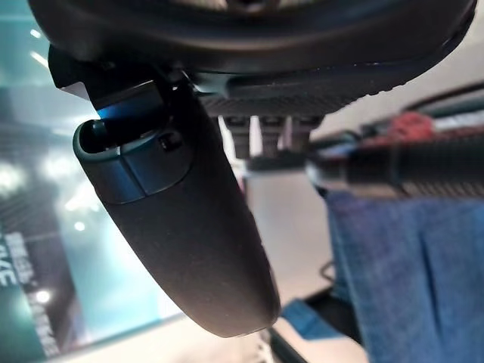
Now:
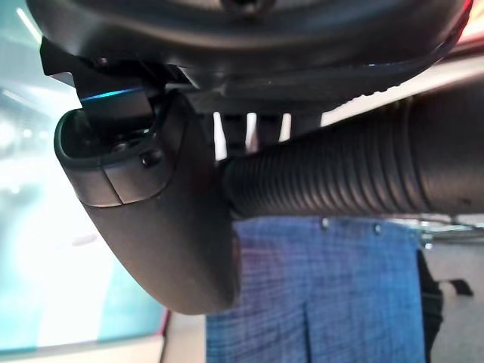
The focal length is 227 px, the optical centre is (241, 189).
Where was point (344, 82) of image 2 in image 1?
on the gripper
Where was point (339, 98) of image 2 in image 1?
on the gripper
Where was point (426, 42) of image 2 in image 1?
on the gripper
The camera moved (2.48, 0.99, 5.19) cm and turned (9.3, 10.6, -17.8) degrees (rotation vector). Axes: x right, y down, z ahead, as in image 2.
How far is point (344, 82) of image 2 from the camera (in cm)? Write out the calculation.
Match in image 1: it moves with the camera, so can't triangulate
Depth by eye ≈ 5.6 cm
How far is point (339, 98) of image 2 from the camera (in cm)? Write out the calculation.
Match in image 1: it moves with the camera, so can't triangulate
Depth by eye ≈ 6.6 cm
